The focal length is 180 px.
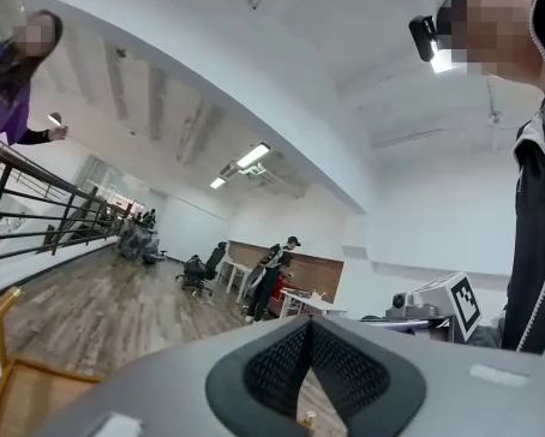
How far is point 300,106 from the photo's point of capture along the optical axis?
5.701 feet

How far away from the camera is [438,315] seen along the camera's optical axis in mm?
125

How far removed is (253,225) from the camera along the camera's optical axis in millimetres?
5406

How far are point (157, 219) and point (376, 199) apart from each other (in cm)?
648.4

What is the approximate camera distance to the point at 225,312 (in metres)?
2.948

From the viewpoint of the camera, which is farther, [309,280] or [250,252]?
[250,252]

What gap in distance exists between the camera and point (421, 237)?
1714mm

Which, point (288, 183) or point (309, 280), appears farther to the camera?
point (288, 183)

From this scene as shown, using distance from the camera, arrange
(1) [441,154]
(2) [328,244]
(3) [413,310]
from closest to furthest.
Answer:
(3) [413,310] → (1) [441,154] → (2) [328,244]

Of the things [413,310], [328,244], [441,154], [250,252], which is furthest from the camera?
[250,252]

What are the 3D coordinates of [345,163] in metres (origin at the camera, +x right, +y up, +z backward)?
(0.879, 0.691, -2.071)

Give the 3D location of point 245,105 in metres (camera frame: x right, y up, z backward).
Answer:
(-0.249, 0.939, -1.395)

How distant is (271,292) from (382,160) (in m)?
2.827

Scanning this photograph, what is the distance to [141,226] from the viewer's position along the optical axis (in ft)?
13.649

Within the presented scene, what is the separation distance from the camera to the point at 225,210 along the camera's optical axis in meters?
6.493

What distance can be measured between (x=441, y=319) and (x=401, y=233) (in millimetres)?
2345

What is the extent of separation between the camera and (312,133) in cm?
180.4

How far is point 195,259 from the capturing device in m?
4.211

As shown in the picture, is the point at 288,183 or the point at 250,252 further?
the point at 250,252

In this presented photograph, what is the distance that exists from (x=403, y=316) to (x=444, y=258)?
2148 mm

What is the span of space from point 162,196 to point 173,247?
1.800m

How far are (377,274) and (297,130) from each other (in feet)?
6.742

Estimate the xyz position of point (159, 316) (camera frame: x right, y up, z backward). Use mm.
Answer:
(-1433, -1161, -1936)
